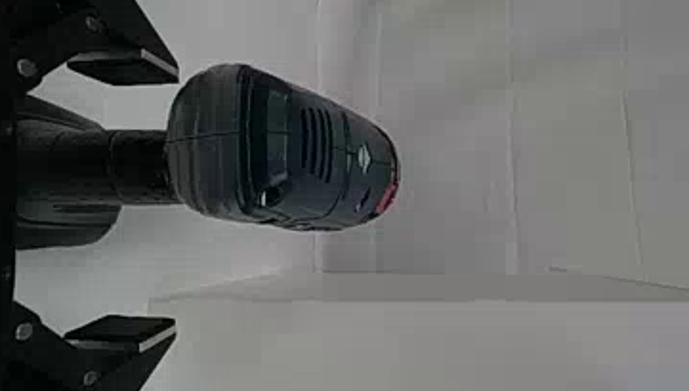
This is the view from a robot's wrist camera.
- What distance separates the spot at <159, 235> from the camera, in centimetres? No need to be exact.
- 31 centimeters.
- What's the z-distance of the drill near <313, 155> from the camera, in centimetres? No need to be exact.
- About 12 centimeters from the camera.
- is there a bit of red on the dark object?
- yes, there's a small red part on its right end.
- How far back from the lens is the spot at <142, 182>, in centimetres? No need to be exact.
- 14 centimeters.
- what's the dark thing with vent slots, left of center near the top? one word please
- drill
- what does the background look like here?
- it's a plain, pale whitish-grey backdrop with some faint vertical creases.
